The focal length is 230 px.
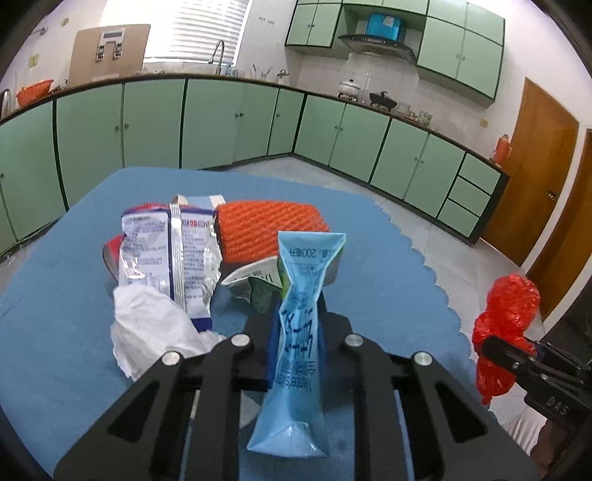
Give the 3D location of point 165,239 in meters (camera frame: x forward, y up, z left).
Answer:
(0.160, 0.003, 0.107)

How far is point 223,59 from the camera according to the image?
1564 mm

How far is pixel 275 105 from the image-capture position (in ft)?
5.948

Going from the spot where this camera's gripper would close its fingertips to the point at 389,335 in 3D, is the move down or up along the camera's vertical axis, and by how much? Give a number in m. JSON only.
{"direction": "down", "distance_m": 0.054}

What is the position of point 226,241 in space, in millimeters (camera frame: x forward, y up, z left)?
(204, 1, 66)

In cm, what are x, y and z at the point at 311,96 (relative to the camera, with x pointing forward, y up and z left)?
(202.3, 152.7, -14.0)

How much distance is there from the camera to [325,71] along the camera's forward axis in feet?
7.446

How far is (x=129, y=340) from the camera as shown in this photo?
0.091 metres

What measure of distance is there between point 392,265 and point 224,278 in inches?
8.14

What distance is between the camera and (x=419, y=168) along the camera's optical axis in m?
1.730

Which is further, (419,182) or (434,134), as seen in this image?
(419,182)

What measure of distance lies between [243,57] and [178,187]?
228.1 cm

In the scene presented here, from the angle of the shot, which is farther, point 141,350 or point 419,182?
point 419,182

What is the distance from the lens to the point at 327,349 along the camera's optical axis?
0.075 metres

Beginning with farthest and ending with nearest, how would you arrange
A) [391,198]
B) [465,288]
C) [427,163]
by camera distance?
[391,198] > [427,163] > [465,288]

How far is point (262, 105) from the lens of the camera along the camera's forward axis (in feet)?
5.554

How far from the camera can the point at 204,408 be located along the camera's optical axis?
0.045 meters

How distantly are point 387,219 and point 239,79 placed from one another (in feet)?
5.403

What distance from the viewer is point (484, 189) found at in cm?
142.2

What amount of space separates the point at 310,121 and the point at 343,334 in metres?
2.463

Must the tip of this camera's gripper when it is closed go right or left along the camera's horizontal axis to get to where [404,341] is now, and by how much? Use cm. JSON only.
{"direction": "right", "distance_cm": 10.4}

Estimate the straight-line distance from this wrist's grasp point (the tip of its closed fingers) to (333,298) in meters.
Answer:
0.099

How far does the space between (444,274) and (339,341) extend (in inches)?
58.60

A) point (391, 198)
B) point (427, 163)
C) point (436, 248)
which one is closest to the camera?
point (436, 248)

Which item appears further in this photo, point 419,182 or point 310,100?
point 310,100

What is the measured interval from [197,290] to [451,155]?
2.080 m

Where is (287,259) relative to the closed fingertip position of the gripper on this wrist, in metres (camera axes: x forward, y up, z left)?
(-0.014, 0.026, 0.005)
